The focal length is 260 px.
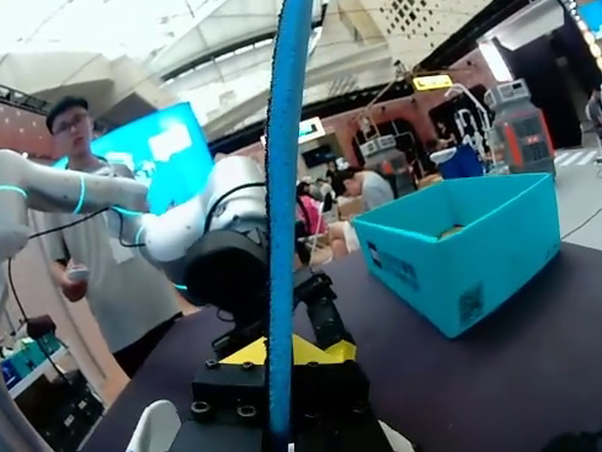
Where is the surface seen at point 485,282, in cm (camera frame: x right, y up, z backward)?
(24.2, -6.8, -26.9)

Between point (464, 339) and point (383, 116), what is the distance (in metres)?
7.15

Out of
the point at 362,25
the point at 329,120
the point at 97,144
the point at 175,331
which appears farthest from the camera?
the point at 329,120

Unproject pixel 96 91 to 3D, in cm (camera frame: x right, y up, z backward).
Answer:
(-398.9, 280.8, -345.8)

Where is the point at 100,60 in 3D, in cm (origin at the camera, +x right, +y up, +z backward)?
(-379.3, 335.4, -312.8)

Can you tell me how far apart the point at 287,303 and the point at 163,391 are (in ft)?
1.68

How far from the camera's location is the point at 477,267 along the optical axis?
0.27 m

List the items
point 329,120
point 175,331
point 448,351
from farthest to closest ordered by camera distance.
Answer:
point 329,120, point 175,331, point 448,351

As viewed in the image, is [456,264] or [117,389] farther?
[117,389]

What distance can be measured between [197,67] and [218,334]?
612.2 centimetres

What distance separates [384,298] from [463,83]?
686.2 centimetres

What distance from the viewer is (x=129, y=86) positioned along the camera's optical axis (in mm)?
4078

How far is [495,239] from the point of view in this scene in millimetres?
264

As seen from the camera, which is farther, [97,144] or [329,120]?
[329,120]

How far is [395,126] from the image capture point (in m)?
6.27

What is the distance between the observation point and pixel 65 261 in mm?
627

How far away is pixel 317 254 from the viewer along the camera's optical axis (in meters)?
3.60

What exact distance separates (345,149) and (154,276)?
6.56 meters

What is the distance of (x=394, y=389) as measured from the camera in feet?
0.80

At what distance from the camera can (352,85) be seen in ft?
20.70

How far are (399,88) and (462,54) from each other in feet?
7.08

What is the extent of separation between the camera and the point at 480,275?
0.27m
